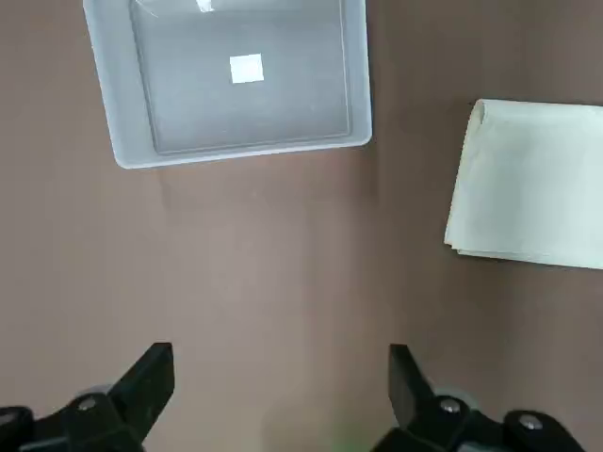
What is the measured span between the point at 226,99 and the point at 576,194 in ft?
1.77

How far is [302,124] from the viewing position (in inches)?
21.59

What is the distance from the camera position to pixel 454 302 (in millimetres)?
599

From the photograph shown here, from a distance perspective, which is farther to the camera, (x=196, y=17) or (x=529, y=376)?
(x=529, y=376)

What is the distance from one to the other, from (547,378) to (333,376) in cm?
37.0

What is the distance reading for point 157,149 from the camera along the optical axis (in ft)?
1.83

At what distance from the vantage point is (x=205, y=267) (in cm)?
59.1

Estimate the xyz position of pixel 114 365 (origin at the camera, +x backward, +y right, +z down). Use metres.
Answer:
(-0.630, -0.327, 0.234)

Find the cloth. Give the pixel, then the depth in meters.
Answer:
(529, 185), 0.542 meters

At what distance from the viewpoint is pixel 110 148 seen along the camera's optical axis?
0.55 m

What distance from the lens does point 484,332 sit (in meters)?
0.61

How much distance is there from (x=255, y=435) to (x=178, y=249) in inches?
14.42

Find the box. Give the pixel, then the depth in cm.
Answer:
(226, 84), 53.6 cm

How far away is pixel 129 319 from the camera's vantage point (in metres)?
0.61

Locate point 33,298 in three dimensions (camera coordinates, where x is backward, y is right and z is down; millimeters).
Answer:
(-604, -450, 112)

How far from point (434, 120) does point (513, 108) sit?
4.34 inches

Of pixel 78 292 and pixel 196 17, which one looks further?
pixel 78 292

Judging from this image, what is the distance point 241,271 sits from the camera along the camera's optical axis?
59.2 centimetres
